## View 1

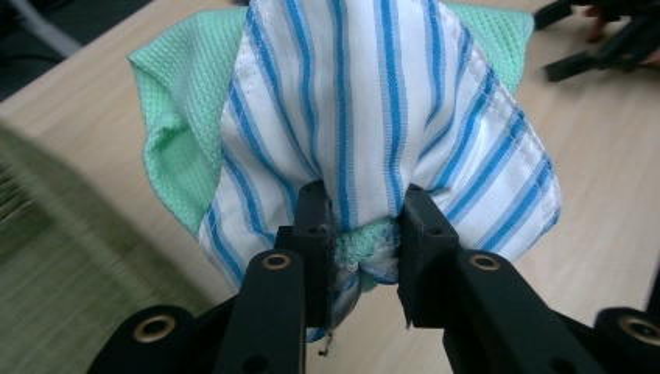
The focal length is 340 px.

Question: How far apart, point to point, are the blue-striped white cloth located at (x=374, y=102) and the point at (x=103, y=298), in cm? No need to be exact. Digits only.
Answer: 28

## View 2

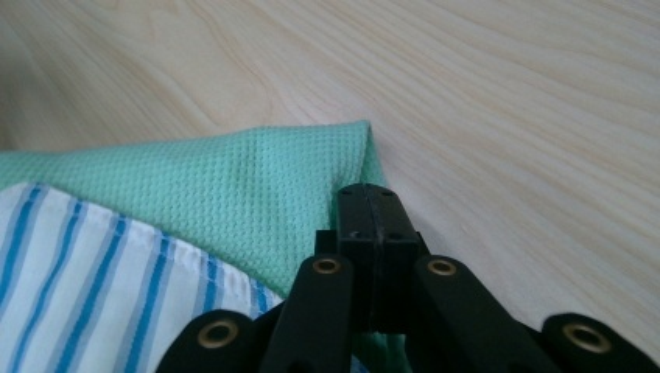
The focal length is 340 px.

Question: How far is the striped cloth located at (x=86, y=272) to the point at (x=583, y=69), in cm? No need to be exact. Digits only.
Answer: 20

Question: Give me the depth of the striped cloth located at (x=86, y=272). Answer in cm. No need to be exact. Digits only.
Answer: 9

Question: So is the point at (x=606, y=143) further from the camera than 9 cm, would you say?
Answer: Yes.

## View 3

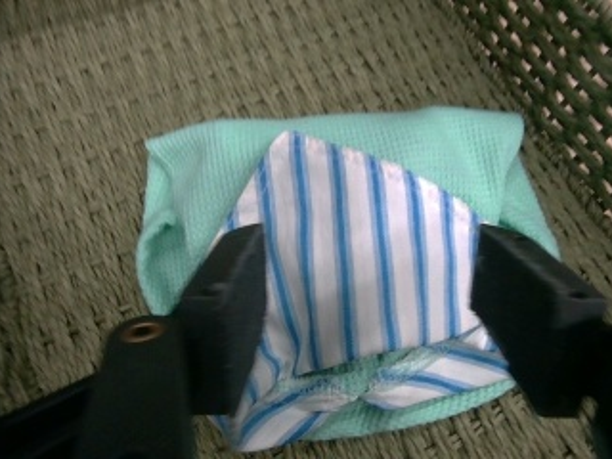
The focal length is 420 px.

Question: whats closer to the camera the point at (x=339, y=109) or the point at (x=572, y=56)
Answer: point at (x=572, y=56)

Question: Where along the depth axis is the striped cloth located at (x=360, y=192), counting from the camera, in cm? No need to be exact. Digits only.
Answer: 15

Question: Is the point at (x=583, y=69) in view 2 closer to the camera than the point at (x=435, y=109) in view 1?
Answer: No.

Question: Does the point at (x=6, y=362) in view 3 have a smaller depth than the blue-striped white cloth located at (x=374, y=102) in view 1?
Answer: No.

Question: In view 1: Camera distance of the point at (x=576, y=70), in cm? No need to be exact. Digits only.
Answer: 34

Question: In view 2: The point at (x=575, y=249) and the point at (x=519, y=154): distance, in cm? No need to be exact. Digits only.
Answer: 4

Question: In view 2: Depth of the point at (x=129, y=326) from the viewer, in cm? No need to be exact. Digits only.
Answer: 9

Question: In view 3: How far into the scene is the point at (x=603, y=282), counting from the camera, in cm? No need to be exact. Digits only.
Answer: 18

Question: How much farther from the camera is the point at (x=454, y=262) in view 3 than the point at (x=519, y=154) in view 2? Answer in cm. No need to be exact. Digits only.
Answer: 2

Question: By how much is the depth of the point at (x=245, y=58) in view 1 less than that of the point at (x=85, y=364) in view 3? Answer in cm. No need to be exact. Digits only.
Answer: 8

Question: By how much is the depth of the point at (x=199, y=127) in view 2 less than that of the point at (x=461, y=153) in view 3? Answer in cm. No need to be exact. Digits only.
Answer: 2

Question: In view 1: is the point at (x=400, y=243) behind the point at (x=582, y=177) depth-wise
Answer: No.

